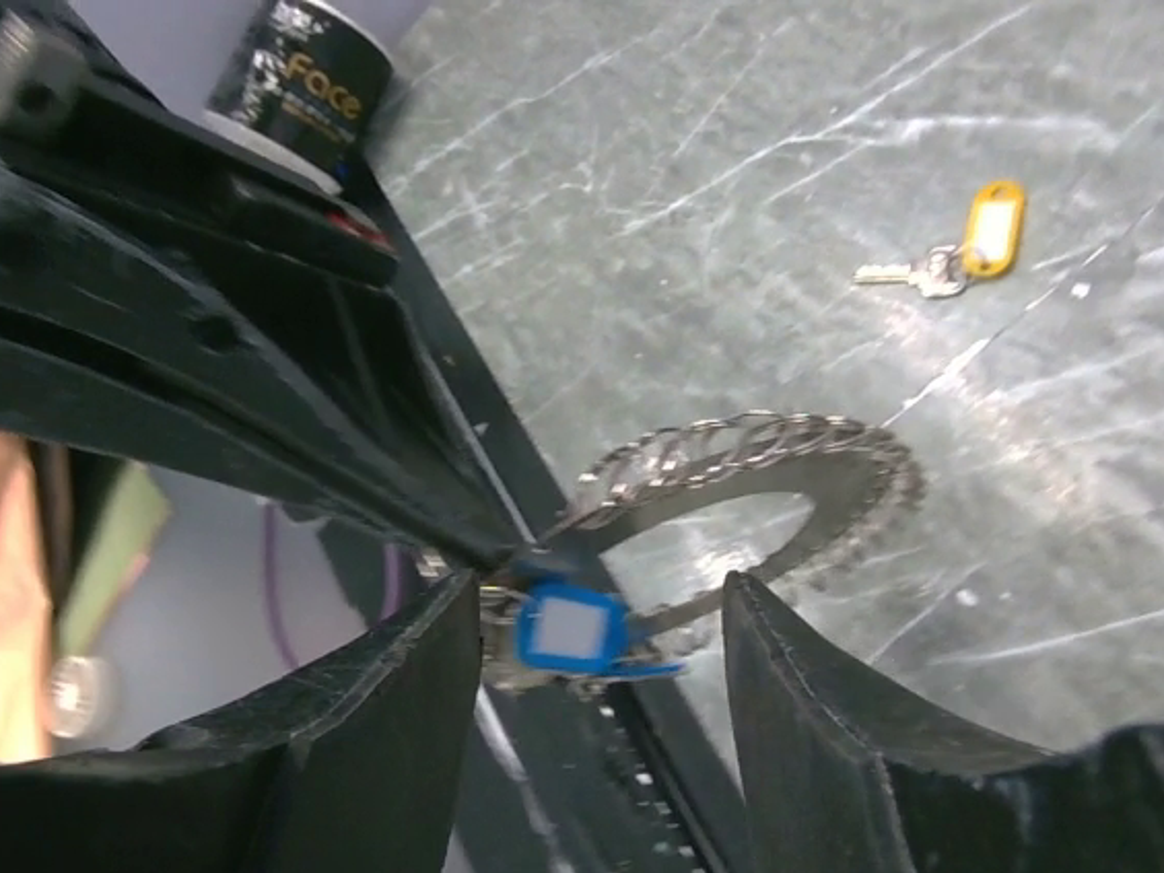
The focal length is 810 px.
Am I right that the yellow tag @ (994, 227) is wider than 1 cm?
Yes
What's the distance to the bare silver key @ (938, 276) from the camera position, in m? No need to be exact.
Roughly 0.38 m
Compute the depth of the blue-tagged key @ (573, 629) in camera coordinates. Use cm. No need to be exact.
Roughly 20 cm
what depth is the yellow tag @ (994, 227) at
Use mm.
Roughly 368 mm
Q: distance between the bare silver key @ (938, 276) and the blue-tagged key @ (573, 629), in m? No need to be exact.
Roughly 0.27 m
